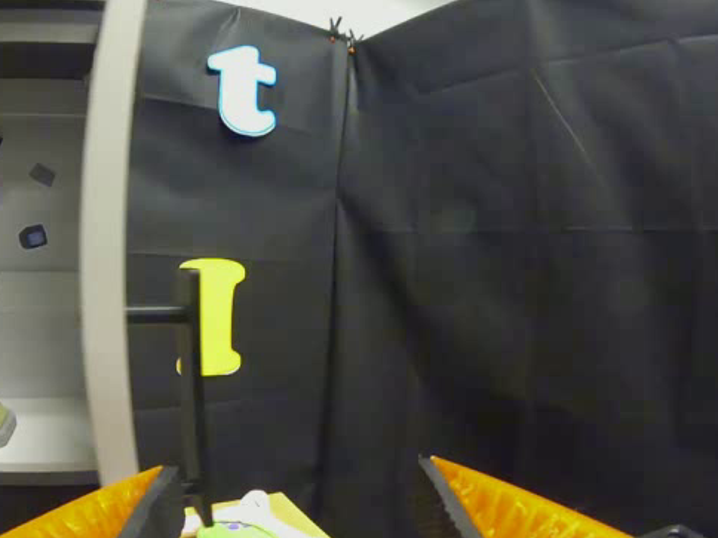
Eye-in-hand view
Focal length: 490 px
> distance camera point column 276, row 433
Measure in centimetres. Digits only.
118.0
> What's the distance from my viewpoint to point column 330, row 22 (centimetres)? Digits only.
127.9
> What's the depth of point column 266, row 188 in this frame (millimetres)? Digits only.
1151
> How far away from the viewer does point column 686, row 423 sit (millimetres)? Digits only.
629
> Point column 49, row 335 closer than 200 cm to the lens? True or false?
True.
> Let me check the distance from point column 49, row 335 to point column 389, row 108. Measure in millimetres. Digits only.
981
